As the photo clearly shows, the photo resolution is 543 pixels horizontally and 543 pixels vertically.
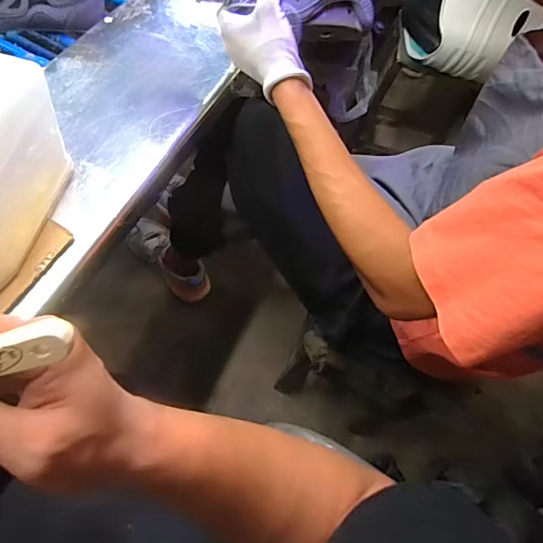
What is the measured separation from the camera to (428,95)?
1.78 m

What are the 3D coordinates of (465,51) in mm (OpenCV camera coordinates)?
(455, -527, 1087)

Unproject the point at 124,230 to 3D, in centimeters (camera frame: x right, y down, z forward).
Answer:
(-17.5, -4.9, 52.2)

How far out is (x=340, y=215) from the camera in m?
0.47

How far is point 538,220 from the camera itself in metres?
0.36

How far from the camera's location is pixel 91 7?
0.59 metres

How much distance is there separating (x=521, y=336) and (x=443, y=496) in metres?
0.12

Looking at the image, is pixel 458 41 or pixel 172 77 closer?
pixel 172 77

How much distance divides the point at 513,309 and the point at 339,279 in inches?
12.71

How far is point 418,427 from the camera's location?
1185 mm

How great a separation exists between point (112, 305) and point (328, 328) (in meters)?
0.67

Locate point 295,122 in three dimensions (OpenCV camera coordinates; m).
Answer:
(0.025, -0.160, 0.476)

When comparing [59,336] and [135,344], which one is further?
[135,344]

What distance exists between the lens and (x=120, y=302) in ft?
3.92

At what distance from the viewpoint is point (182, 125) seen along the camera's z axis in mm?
571

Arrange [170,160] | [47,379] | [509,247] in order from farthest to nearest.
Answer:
[170,160] → [509,247] → [47,379]

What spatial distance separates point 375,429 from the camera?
4.049ft

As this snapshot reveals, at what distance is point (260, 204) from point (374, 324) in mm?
236

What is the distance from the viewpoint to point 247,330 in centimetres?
121.0

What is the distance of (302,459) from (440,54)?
3.452ft

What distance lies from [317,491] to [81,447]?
201 mm

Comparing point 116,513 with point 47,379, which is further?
point 116,513

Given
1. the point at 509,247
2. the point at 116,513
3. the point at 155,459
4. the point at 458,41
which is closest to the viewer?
the point at 155,459
